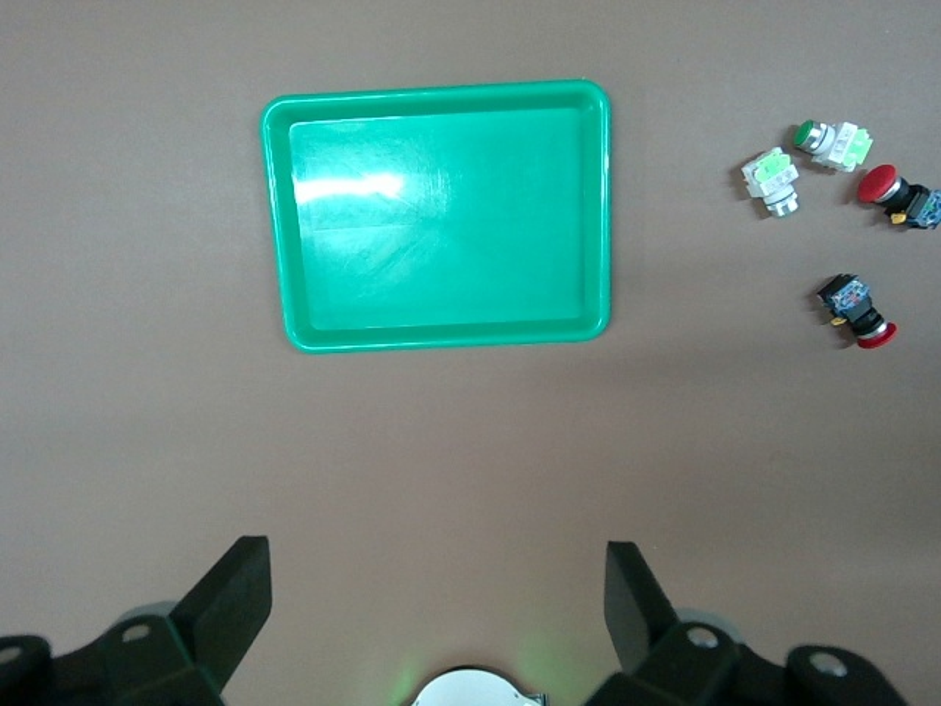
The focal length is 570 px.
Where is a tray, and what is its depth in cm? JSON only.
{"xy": [443, 214], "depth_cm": 58.7}
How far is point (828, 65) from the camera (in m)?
0.56
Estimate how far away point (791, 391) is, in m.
0.63
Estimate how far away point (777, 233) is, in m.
0.59
